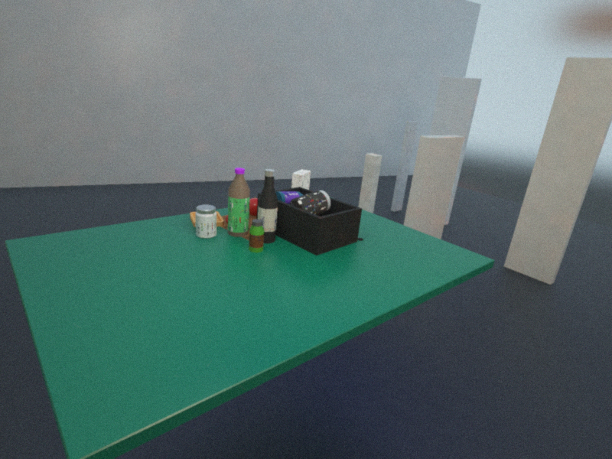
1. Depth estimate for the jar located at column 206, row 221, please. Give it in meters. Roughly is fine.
about 1.2 m
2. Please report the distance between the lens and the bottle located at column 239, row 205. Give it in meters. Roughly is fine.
about 1.2 m
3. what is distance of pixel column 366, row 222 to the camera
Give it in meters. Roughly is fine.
about 1.5 m
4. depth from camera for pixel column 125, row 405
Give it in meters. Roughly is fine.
about 0.6 m
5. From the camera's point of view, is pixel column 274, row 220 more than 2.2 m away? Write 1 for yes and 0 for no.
0
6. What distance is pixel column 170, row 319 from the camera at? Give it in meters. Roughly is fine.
about 0.8 m
